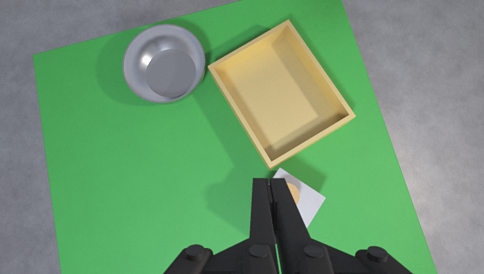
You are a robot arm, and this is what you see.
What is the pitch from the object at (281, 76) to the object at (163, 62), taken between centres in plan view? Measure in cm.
18
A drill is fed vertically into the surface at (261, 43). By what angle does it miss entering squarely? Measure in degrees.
89
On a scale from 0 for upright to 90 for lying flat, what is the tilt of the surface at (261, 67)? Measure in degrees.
90
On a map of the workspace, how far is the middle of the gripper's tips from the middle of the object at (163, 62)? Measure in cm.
24
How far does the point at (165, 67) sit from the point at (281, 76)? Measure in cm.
19
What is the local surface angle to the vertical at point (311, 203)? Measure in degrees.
90
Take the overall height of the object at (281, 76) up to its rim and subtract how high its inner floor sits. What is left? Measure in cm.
4
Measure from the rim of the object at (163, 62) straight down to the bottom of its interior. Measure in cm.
4
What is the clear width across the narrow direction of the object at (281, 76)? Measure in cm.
13
